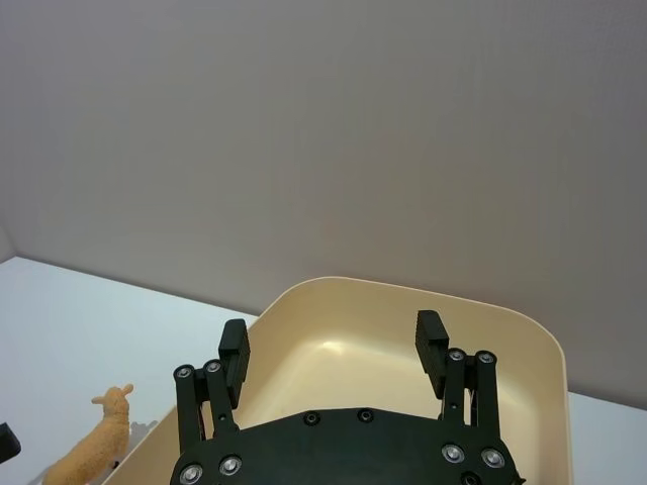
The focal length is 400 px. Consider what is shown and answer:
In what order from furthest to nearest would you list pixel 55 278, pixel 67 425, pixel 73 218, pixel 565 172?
pixel 55 278 → pixel 73 218 → pixel 67 425 → pixel 565 172

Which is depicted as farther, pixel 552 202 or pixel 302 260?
pixel 302 260

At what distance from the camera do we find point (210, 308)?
0.517m

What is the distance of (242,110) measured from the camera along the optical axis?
352 millimetres

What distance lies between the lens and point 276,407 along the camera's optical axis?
0.369 meters

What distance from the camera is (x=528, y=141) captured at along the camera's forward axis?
0.268m

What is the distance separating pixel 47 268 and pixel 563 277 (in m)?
0.717

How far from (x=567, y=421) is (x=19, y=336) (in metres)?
0.595

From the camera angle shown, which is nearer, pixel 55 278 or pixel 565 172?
pixel 565 172

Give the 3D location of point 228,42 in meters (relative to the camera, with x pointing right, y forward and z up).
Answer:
(-0.076, 0.323, 0.163)

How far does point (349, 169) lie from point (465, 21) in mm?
136

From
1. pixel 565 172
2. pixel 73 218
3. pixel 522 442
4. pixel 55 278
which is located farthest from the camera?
pixel 55 278

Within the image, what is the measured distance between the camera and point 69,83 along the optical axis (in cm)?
42.8

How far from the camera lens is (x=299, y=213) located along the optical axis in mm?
389

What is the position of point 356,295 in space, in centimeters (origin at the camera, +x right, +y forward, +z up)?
(3.4, 40.0, -5.3)

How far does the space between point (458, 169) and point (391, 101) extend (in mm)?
71

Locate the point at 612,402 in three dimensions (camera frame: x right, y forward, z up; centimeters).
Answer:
(25.3, 34.5, -14.0)

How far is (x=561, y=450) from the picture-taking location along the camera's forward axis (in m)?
0.238

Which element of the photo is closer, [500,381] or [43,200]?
[500,381]

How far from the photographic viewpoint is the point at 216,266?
487 mm

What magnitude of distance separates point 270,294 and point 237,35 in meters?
0.277

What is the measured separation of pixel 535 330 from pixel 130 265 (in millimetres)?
513

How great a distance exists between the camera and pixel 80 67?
1.342 ft
